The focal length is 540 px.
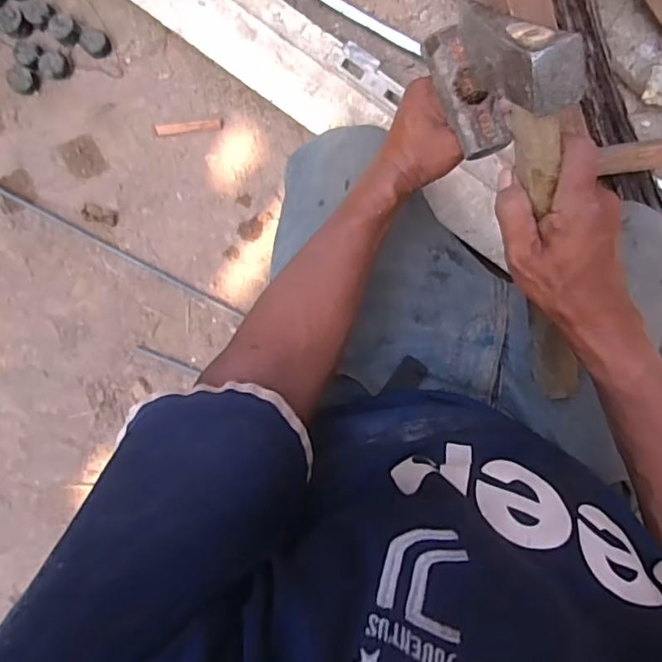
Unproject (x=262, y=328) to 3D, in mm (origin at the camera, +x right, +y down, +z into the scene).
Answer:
(-46, -6, 384)

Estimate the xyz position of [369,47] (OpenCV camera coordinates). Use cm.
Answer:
(5.6, -41.6, 71.7)

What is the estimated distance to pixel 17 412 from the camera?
2.644 ft

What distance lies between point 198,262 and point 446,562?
2.037 ft

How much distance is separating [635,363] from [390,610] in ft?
0.765

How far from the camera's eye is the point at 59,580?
22.0 centimetres

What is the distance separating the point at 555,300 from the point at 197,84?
62.0 cm

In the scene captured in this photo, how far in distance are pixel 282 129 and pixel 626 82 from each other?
51.3 centimetres

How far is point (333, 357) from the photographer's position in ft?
1.333

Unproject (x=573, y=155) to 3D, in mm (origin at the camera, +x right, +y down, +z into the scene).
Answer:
(151, -110, 308)

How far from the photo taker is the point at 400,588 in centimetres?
21.3

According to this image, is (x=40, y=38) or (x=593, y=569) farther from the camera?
(x=40, y=38)

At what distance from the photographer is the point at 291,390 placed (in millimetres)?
383

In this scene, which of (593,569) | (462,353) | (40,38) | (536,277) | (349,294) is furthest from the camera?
(40,38)

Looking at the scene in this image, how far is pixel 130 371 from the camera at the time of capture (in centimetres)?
79.7

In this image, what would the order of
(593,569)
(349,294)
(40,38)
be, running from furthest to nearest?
(40,38), (349,294), (593,569)

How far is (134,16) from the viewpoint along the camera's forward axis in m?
0.723

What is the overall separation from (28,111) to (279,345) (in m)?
0.622

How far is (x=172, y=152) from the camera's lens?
747mm

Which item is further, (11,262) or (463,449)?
(11,262)

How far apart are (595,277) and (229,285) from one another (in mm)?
548

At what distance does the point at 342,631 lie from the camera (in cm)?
19.4

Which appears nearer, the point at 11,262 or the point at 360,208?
the point at 360,208
